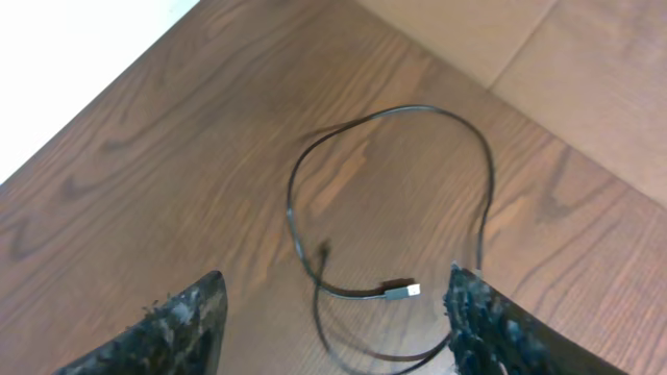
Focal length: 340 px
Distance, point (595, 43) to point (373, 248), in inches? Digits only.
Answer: 12.0
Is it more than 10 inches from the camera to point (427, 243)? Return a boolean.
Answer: True
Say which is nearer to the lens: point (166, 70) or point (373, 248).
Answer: point (373, 248)
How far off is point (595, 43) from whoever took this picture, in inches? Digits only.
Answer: 12.5
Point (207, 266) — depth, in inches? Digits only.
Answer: 16.3
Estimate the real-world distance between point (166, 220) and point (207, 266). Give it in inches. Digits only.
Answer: 3.3
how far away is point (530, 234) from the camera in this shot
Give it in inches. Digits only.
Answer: 15.8
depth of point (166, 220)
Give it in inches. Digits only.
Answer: 17.0
